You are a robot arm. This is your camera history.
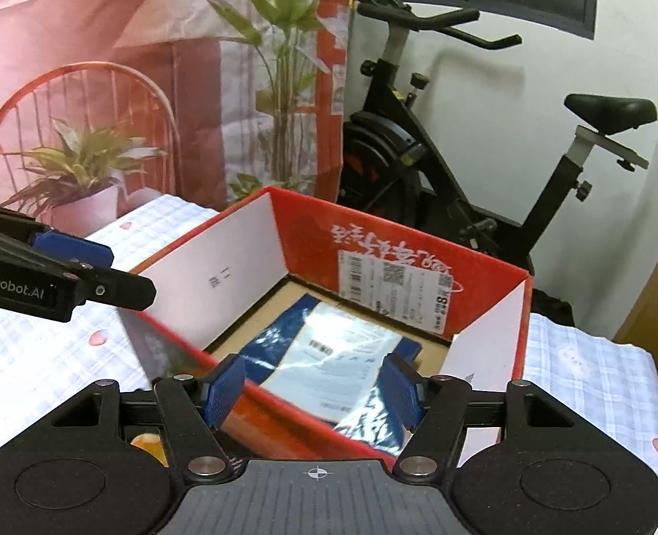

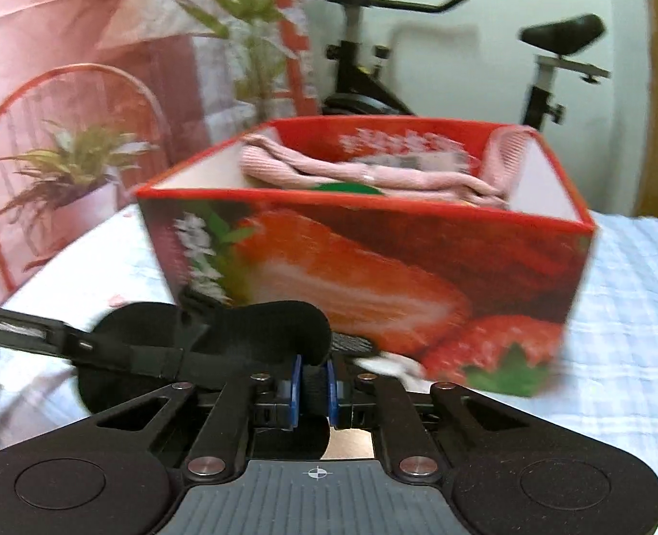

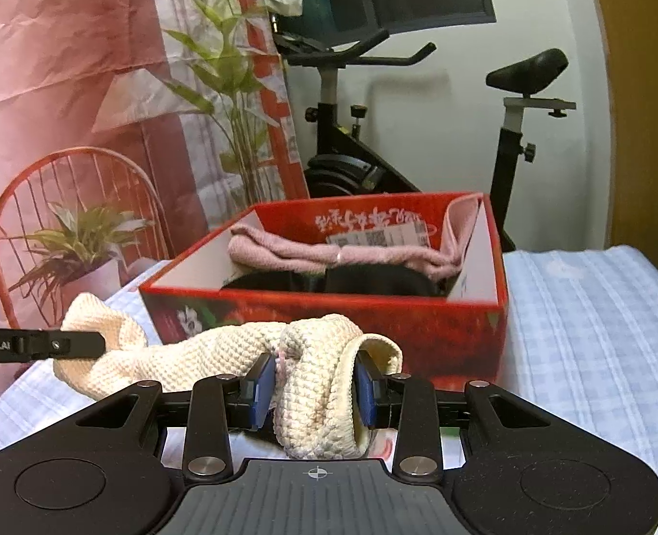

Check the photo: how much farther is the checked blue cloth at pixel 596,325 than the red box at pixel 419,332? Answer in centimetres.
about 9.9 centimetres
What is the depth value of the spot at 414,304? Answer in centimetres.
about 20.7 centimetres
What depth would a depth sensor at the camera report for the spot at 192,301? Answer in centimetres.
about 27.6 centimetres
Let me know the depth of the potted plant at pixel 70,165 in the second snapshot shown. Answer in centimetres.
about 50.8 centimetres
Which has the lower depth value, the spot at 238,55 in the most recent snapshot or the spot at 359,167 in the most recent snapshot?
the spot at 238,55 in the most recent snapshot
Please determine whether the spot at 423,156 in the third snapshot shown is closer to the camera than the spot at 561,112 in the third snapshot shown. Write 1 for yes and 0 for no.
0
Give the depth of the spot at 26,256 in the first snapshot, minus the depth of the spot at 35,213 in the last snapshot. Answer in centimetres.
-38.4 centimetres
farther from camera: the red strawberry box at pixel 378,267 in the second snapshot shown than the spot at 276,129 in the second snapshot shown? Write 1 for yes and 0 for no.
0
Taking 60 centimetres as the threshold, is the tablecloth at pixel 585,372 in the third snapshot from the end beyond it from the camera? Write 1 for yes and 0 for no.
0
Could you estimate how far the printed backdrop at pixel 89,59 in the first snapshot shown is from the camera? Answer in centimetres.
about 43.7 centimetres
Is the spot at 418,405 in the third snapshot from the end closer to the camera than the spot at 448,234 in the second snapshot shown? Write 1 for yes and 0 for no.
1
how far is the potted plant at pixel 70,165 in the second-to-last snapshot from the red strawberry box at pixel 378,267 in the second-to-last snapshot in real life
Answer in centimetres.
about 61.1 centimetres
